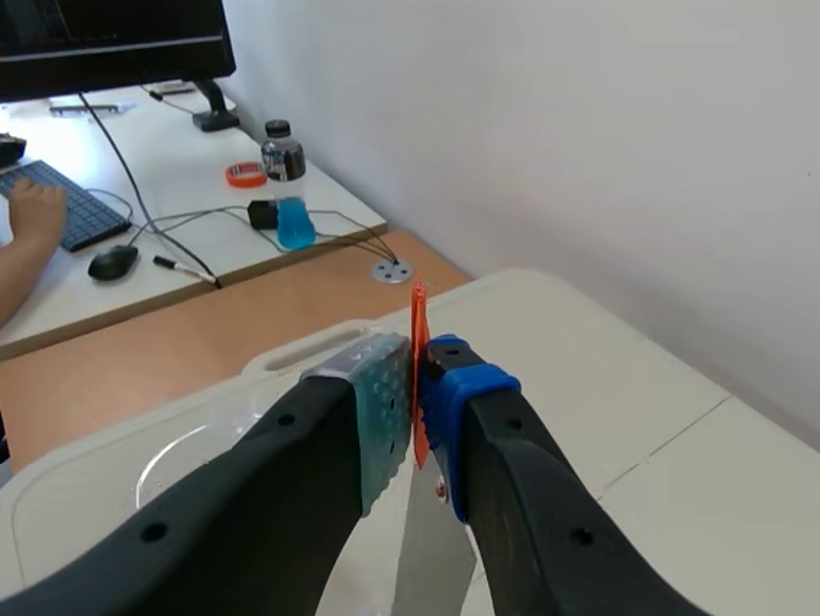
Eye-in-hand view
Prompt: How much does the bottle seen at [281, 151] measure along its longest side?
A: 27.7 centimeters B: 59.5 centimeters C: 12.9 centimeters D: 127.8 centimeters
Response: C

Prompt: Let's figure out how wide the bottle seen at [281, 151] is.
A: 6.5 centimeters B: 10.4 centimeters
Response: A

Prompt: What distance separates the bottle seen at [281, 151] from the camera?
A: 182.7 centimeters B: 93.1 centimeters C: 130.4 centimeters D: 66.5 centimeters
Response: B

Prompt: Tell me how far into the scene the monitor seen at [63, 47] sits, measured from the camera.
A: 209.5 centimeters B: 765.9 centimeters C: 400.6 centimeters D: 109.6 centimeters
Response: D

